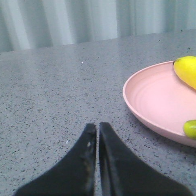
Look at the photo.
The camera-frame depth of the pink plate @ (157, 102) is 11.0 in.
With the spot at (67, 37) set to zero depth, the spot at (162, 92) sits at -14.6 in.
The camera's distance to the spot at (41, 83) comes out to 15.4 in.
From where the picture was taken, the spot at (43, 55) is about 22.4 in away.
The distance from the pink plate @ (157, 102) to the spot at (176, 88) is 2.0 in.
